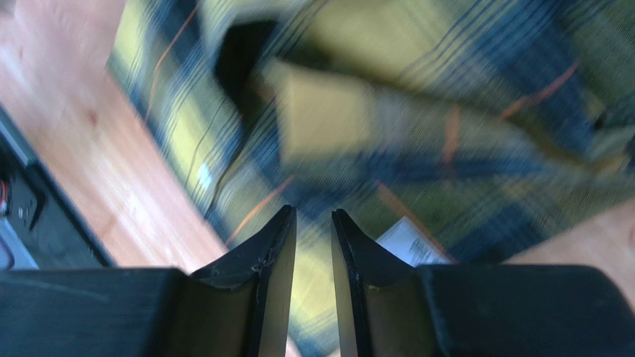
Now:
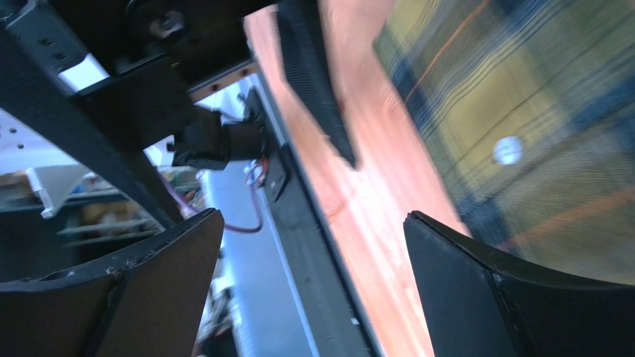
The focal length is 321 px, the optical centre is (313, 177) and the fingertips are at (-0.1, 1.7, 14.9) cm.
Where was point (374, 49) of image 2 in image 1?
[110, 70]
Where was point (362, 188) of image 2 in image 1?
[130, 202]
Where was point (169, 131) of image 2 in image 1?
out of view
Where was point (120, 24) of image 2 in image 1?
out of view
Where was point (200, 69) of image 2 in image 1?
out of view
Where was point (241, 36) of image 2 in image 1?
out of view
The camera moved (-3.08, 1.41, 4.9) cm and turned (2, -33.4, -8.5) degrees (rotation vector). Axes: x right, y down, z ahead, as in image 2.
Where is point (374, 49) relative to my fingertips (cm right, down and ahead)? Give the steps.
Match in image 1: (110, 70)
Lens distortion: small
Corrected for the turn = (110, 70) rotated by (-2, 33.4, 8.5) degrees = (333, 85)
Shift in x = 333 - 374 = -41 px
Pixels from centre = 333 - 313 = 20 px
Depth = (focal length * move right - pixels from centre * move ahead) / shift = (321 * (-3.08) - 20 * 4.9) / (-41) = (-988.68 - 98) / (-41) = -1086.68 / (-41) = 26.5 cm
Right of the camera = (x - centre x) * depth / focal length = (374 - 313) * 26.5 / 321 = 5.0 cm
Down from the camera = (y - centre y) * depth / focal length = (49 - 177) * 26.5 / 321 = -10.6 cm
Offset = (right, down, depth) - fingertips = (5.0, -10.6, 26.5) - (-0.1, 1.7, 14.9) = (5.1, -12.3, 11.6) cm
If I closed now, would that point be between the fingertips? no
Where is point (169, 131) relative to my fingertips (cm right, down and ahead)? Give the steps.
Match in image 1: out of view, so can't triangulate
Estimated depth ≈ 17.6 cm
Right of the camera = (x - centre x) * depth / focal length = (169 - 313) * 17.6 / 321 = -7.9 cm
Down from the camera = (y - centre y) * depth / focal length = (131 - 177) * 17.6 / 321 = -2.5 cm
Offset = (right, down, depth) - fingertips = (-7.9, -2.5, 17.6) - (-0.1, 1.7, 14.9) = (-7.8, -4.2, 2.7) cm
If I closed now, would that point be between the fingertips? no
